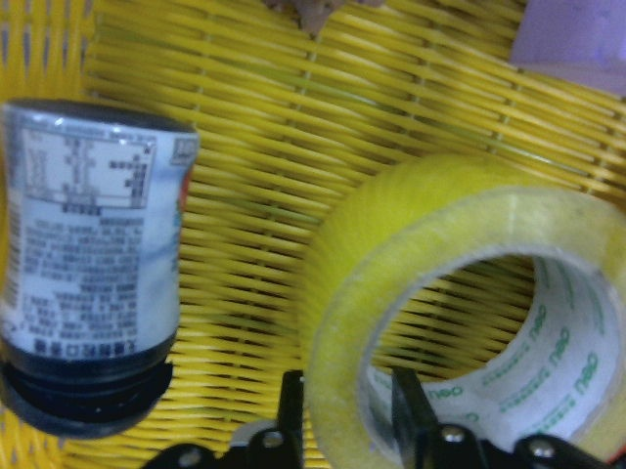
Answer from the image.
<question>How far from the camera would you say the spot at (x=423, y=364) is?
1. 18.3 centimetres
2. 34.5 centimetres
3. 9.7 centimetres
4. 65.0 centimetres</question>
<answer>1</answer>
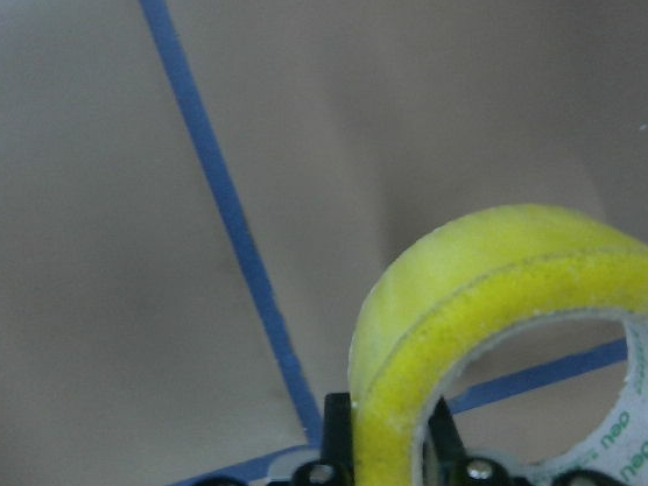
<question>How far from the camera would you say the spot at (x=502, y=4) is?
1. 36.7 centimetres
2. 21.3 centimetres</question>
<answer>2</answer>
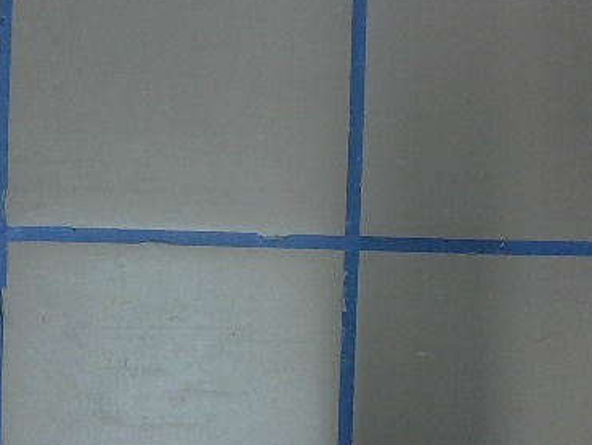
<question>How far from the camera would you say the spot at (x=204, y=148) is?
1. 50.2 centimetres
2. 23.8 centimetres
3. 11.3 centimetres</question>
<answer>1</answer>
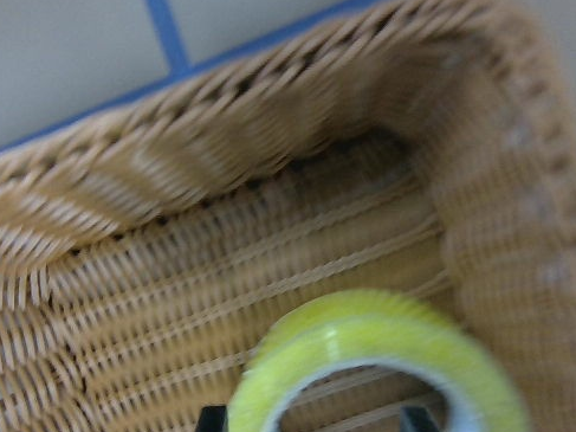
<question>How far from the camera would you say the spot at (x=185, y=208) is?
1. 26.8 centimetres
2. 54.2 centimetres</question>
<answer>1</answer>
